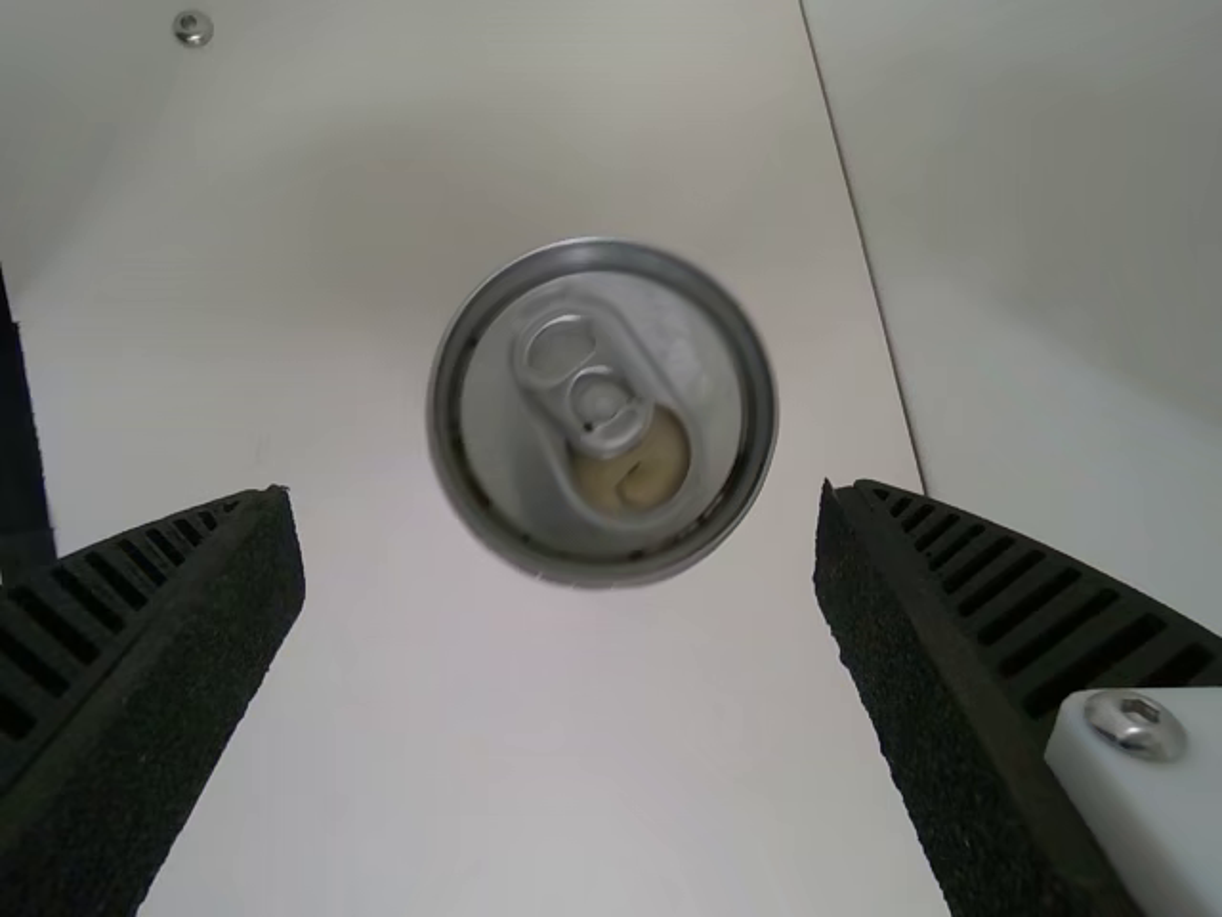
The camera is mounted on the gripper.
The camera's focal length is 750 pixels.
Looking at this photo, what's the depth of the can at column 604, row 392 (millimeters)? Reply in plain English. Relative to the camera, the can at column 604, row 392 sits at a depth of 256 mm.
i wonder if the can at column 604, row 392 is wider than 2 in yes
